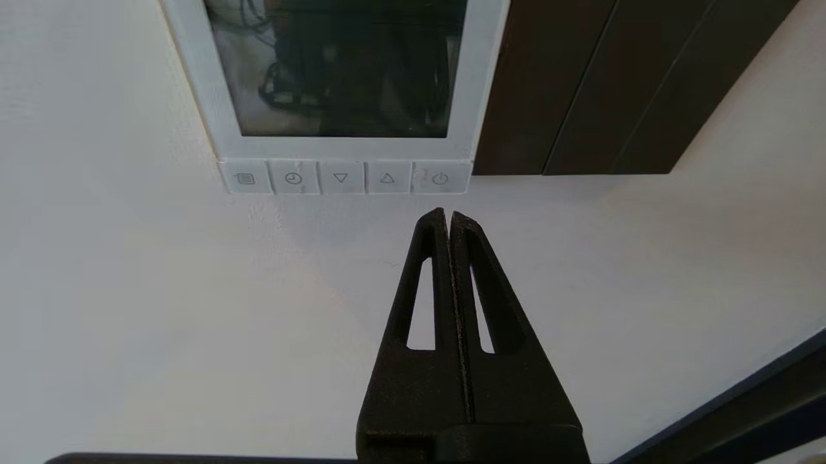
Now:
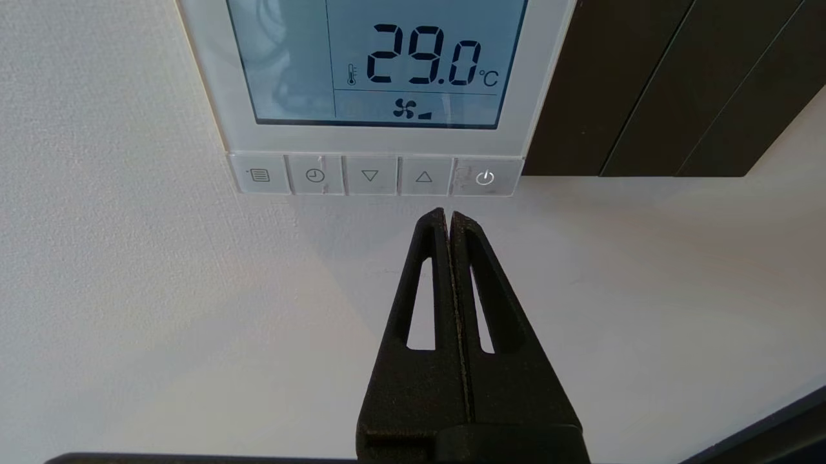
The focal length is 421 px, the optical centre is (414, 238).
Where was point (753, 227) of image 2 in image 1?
[687, 217]
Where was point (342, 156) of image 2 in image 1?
[316, 162]
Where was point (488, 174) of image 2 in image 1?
[442, 175]
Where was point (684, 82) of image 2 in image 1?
[605, 95]
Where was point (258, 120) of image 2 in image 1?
[243, 132]
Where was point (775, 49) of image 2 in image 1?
[676, 68]
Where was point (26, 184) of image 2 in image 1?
[37, 188]
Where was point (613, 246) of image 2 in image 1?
[564, 235]
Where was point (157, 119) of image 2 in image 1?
[153, 130]
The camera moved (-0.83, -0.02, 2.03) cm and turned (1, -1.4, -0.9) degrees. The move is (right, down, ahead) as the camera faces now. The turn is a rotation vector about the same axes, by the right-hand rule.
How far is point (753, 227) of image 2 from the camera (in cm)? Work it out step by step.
Same point in image 1: (687, 217)
Lens distortion: small
With the camera's turn undone = (687, 217) rotated by (-1, 1.4, 0.9) degrees = (702, 229)
Disparity in x = 702 - 753 = -51 px
Pixels from centre = 702 - 414 = 288 px
Depth = (focal length × move right - pixels from centre × move ahead) / disparity = (421 × (-0.83) - 288 × 2.03) / (-51) = (-349.43 - 584.64) / (-51) = -934.07 / (-51) = 18.3 cm
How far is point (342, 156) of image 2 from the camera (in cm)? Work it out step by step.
Same point in image 1: (316, 162)
Lens distortion: small
With the camera's turn undone = (316, 162) rotated by (-1, 1.4, 0.9) degrees = (328, 169)
Disparity in x = 328 - 342 = -14 px
Pixels from centre = 328 - 414 = -86 px
Depth = (focal length × move right - pixels from centre × move ahead) / disparity = (421 × (-0.83) - (-86) × 2.03) / (-14) = (-349.43 - (-174.58)) / (-14) = -174.85 / (-14) = 12.5 cm
